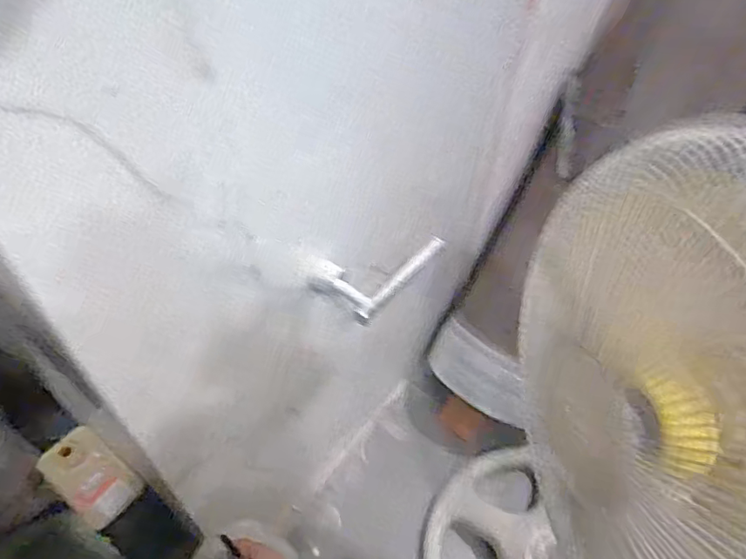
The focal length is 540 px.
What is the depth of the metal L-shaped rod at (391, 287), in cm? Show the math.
Edge pixels: (356, 321), (440, 238)
Actual size ≈ 13.9 cm
Size in pixels = √((440 - 356)² + (321 - 238)²) = 118 px
Distance from the camera = focal length · actual size / size in pixels = 540 · 13.9 / 118 = 63.6 cm
